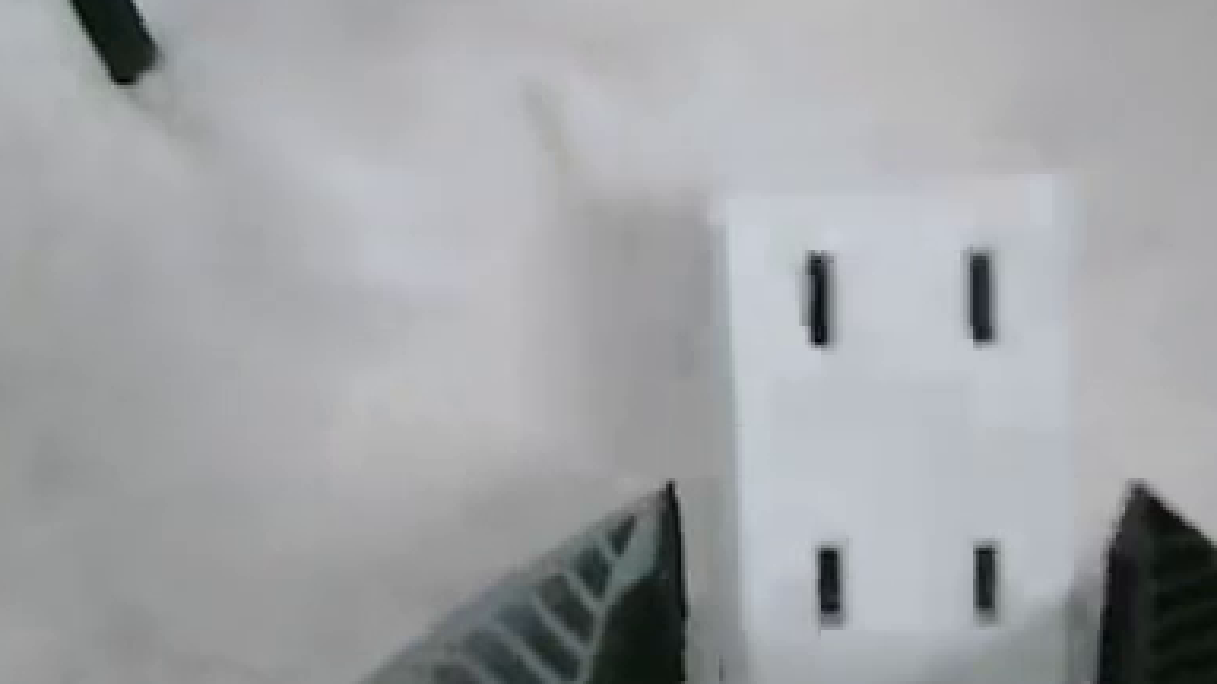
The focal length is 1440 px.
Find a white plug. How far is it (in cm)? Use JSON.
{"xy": [907, 606], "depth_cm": 11.7}
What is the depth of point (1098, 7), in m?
0.119
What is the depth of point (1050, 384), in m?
0.115
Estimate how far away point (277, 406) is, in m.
0.137
